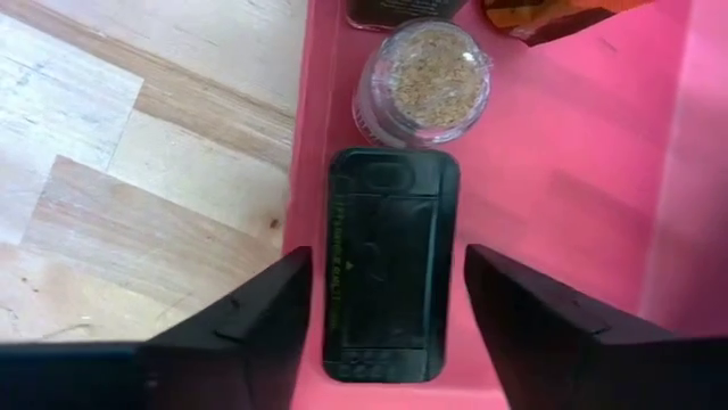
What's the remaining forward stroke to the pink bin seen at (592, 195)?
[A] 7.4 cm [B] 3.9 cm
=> [A] 7.4 cm
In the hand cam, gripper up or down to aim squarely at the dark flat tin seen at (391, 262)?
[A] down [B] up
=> [B] up
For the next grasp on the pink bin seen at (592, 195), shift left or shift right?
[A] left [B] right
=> [B] right
